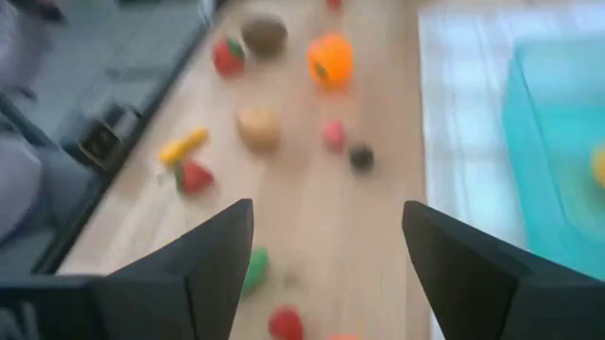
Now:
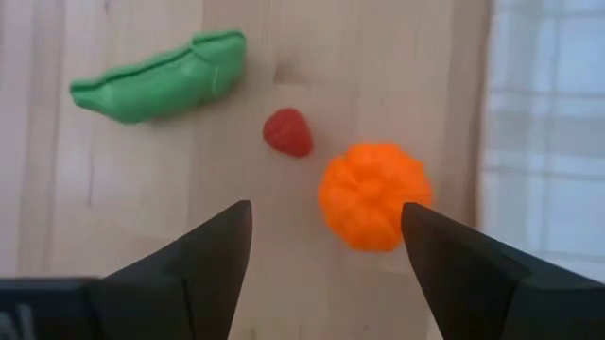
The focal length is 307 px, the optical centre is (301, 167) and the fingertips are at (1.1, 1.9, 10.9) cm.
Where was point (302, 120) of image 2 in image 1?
[298, 316]
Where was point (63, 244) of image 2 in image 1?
out of view
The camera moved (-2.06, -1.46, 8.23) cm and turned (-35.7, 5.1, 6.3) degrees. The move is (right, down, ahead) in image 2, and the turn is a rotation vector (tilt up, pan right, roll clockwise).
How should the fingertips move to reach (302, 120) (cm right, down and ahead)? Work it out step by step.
Match in image 1: (298, 316)
Lens distortion: small
Without the rotation = (298, 316) rotated by (35.7, -5.1, -6.3) degrees = (276, 115)
Disparity in x = 276 - 302 = -26 px
Pixels from centre = 276 - 301 = -25 px
Depth = (focal length × move right - pixels from centre × move ahead) / disparity = (307 × (-2.06) - (-25) × 8.23) / (-26) = (-632.42 - (-205.75)) / (-26) = -426.67 / (-26) = 16.4 cm
Right of the camera = (x - centre x) × depth / focal length = (302 - 301) × 16.4 / 307 = 0.1 cm
Down from the camera = (y - centre y) × depth / focal length = (120 - 167) × 16.4 / 307 = -2.5 cm
Offset = (right, down, depth) - fingertips = (0.1, -2.5, 16.4) - (1.1, 1.9, 10.9) = (-1.0, -4.4, 5.5) cm
Would the fingertips close on that exact spot? no
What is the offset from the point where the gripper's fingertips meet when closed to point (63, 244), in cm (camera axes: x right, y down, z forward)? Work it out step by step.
Match in image 1: out of view, so can't triangulate
Depth by eye ≈ 19.4 cm
Right of the camera ≈ -15.2 cm
Down from the camera ≈ 4.9 cm
Offset = (right, down, depth) - fingertips = (-15.2, 4.9, 19.4) - (1.1, 1.9, 10.9) = (-16.3, 3.0, 8.5) cm
Would the fingertips close on that exact spot? no
